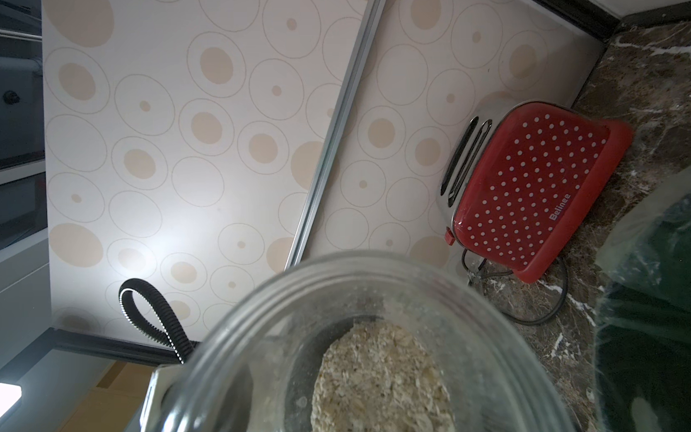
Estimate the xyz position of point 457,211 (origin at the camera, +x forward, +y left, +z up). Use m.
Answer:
(0.457, -0.191, 0.007)

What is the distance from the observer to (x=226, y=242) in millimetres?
671

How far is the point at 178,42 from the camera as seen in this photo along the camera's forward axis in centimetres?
51.9

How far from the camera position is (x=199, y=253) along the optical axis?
0.680 meters

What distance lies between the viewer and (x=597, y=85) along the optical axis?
461 mm

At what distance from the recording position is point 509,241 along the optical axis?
1.472ft

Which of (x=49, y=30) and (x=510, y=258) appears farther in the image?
(x=49, y=30)

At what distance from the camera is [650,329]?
0.155 meters

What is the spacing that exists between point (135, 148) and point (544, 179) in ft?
2.478

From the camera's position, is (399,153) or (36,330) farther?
(36,330)

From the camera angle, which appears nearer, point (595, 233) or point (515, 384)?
point (515, 384)

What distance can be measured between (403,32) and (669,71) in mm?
405

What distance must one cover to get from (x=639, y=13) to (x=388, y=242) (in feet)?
2.001

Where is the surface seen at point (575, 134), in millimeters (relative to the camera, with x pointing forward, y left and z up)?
(380, -337, 111)

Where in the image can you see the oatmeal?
(381,388)

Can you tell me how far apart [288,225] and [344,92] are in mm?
302

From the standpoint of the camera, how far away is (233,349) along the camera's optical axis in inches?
2.67

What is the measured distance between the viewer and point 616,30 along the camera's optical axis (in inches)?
18.35
